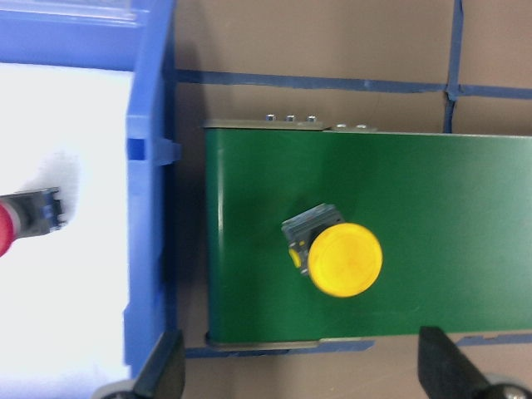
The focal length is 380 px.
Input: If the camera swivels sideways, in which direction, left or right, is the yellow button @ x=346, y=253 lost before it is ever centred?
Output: left
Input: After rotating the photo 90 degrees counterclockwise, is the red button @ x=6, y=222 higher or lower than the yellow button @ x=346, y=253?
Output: lower
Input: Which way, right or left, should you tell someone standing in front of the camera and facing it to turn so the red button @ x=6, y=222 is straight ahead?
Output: right
